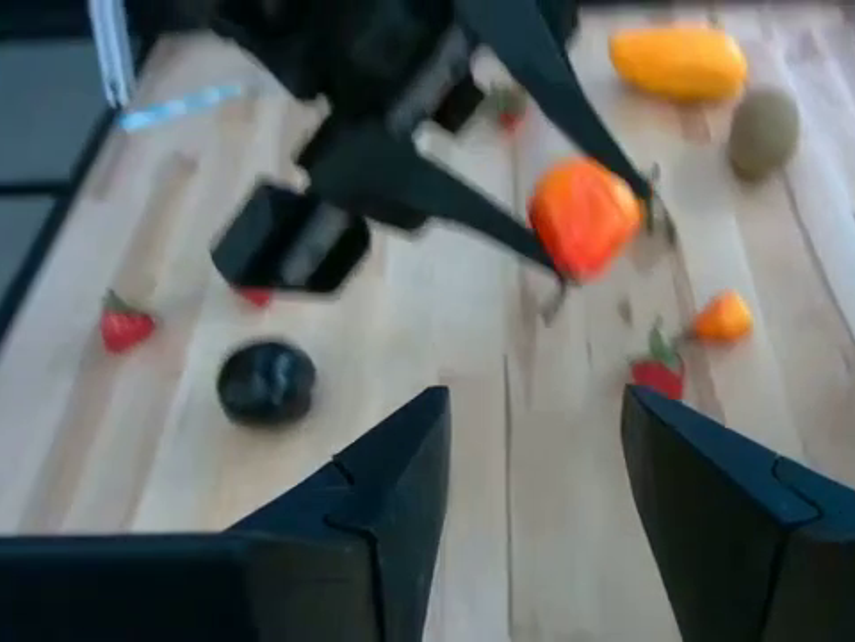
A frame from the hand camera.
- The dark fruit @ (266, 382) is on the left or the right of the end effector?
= left
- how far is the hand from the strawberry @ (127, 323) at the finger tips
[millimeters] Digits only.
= 389
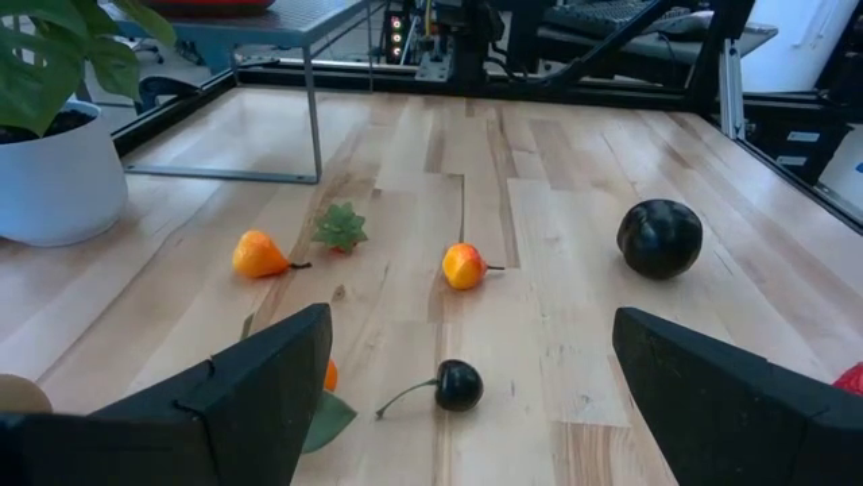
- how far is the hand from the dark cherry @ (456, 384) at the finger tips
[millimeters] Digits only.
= 116
